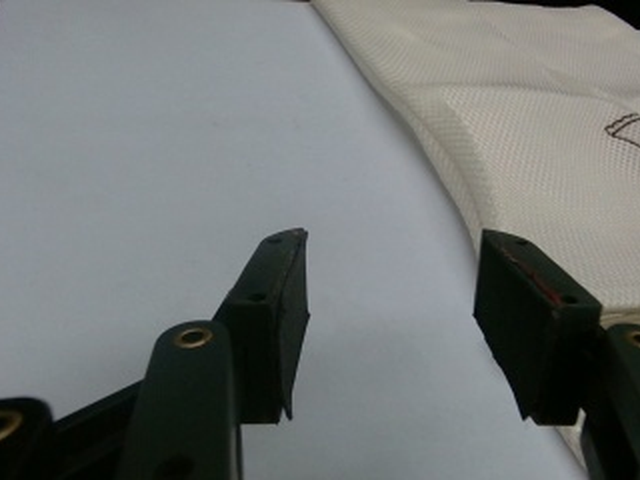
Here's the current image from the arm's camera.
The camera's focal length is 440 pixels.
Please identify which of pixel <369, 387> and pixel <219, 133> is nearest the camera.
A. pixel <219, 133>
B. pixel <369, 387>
B
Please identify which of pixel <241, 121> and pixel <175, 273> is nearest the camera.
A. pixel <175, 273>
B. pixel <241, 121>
A
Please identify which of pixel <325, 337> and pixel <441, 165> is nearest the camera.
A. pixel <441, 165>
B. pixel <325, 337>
B
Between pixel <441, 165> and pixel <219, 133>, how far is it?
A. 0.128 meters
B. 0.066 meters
A
